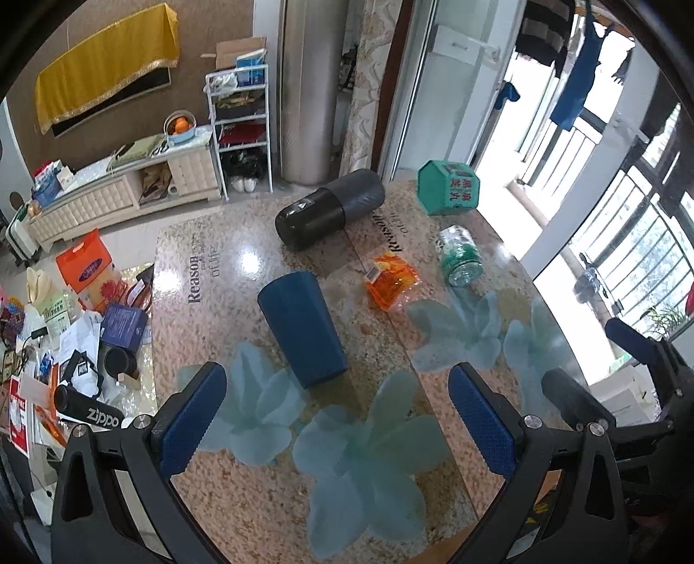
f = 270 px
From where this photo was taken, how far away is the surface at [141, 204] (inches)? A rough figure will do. 53 inches
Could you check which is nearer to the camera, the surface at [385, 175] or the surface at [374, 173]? the surface at [374, 173]
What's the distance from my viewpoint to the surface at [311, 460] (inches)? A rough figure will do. 10 inches
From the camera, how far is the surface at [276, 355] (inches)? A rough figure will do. 12 inches
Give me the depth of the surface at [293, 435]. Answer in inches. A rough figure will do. 10 inches
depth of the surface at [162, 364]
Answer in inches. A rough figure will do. 11 inches
